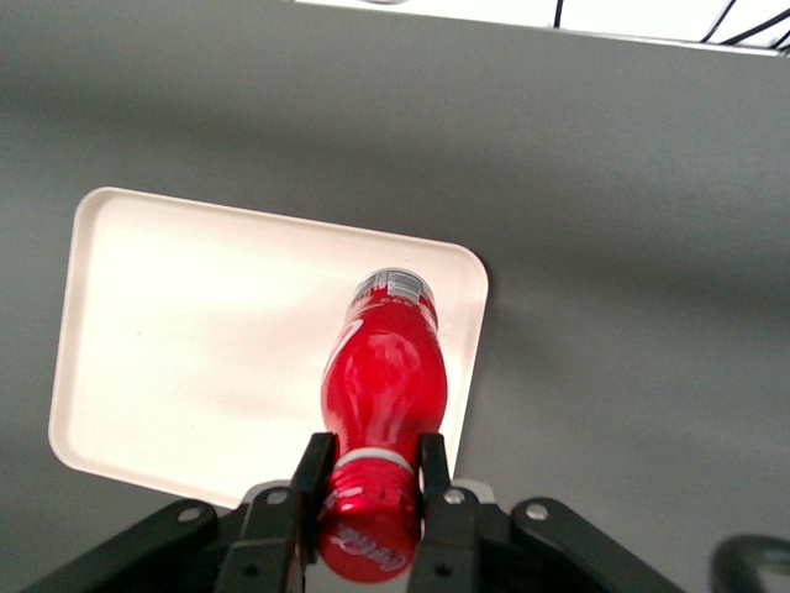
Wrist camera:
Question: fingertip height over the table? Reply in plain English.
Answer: The tips are 264 millimetres up.

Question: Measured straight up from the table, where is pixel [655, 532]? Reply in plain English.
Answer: Its height is 0 millimetres.

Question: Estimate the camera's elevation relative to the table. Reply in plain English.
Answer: It's 415 millimetres up.

